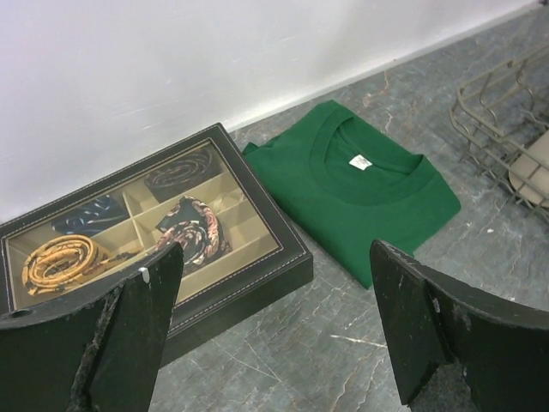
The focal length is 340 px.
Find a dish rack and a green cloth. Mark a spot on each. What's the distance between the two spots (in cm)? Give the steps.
Dish rack: pixel (500, 109), depth ≈ 55.7 cm
Green cloth: pixel (397, 202), depth ≈ 45.0 cm
Difference across the image ≈ 26.4 cm
Depth difference = 55.7 − 45.0 = 10.7 cm
Straight-line distance = √(difference across the image² + depth difference²) = √(26.4² + 10.7²) = 28.5 cm
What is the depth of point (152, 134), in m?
0.550
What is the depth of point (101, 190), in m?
0.455
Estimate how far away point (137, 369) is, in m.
0.102
